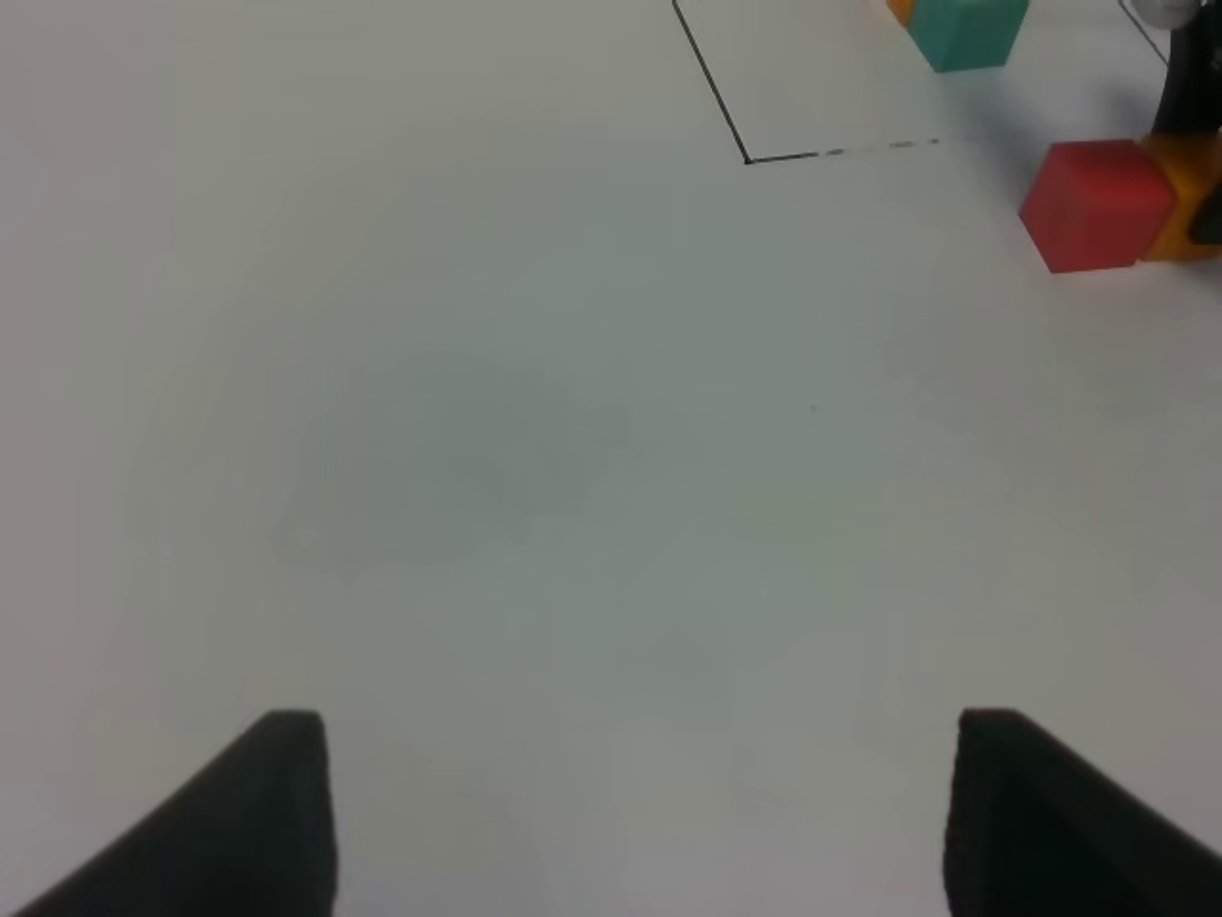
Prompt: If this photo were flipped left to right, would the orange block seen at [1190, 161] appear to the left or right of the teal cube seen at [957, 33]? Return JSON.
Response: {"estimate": "left"}

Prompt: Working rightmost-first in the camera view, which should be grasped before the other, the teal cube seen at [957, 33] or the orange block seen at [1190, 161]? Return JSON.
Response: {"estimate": "the orange block"}

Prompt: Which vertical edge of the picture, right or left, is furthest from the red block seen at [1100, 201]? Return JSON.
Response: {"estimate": "left"}

